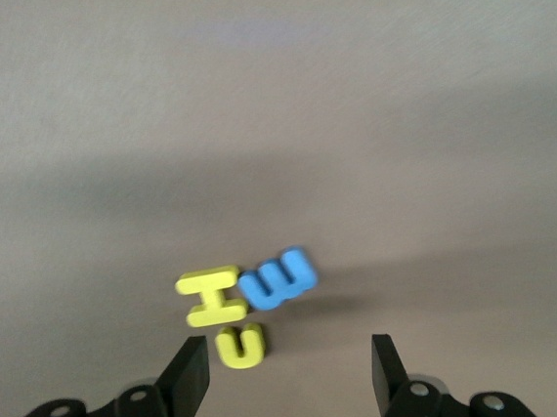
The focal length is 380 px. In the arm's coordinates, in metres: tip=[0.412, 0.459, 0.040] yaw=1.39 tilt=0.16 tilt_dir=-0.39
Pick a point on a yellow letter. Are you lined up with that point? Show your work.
Yellow letter: at (216, 311)
Where the gripper would land: (296, 296)
Offset right in the picture ≈ -0.042 m
Offset up in the picture ≈ -0.004 m
Picture right, in the arm's axes = (cos(yaw), sin(yaw)) = (cos(1.39), sin(1.39)) = (0.180, 0.984)
Picture up, in the arm's axes = (-sin(yaw), cos(yaw)) = (-0.984, 0.180)
Move = offset right × picture right + offset up × picture up = -0.042 × (0.180, 0.984) + (-0.004) × (-0.984, 0.180) = (-0.004, -0.042) m
Goal = tip + move = (0.412, 0.459) + (-0.004, -0.042) = (0.408, 0.417) m
Distance to move = √((-0.004)² + (-0.042)²) = 0.042 m
Lined up (within 0.02 m)? 0.042 ≥ 0.02, so no
